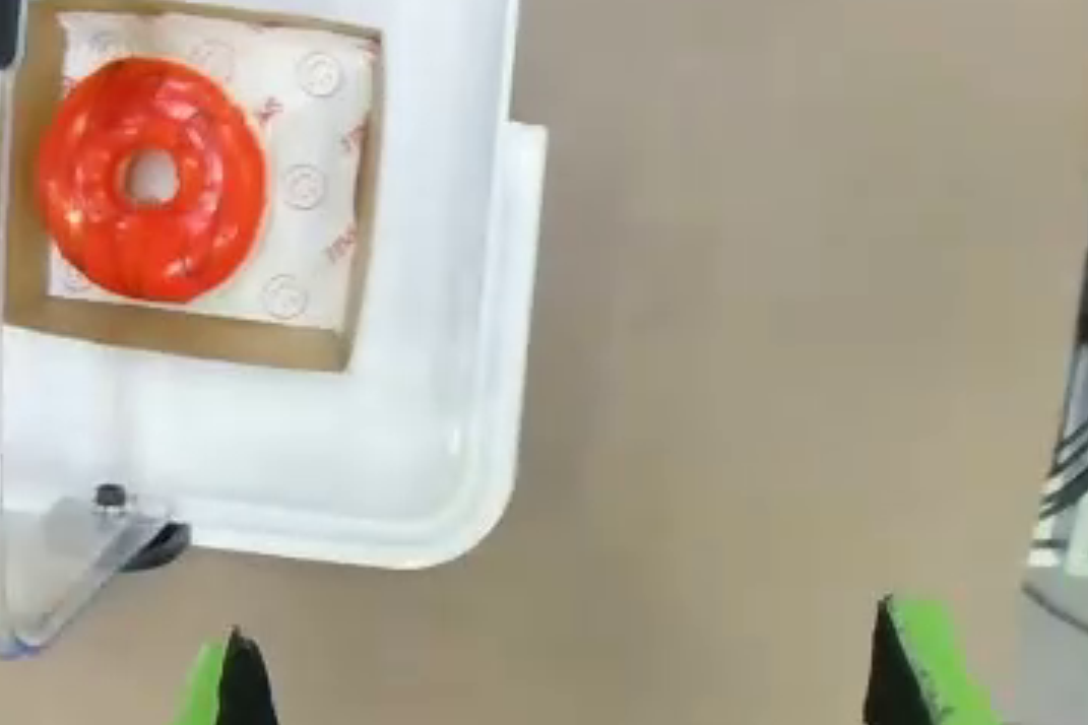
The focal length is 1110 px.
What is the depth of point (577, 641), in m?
0.459
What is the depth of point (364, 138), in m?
0.416
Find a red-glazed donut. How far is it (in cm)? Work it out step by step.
Position in the image: (178, 248)
Edge pixels: (101, 286), (206, 76)
Size in the image = sqrt((206 - 101)**2 + (286 - 76)**2) = 235 px
Real size ~ 8.8 cm
Depth = focal length * real size / size in the image = 1110 * 8.8 / 235 = 41.6 cm
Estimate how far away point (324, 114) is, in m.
0.417
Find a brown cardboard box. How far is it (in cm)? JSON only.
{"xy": [144, 327], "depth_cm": 41.3}
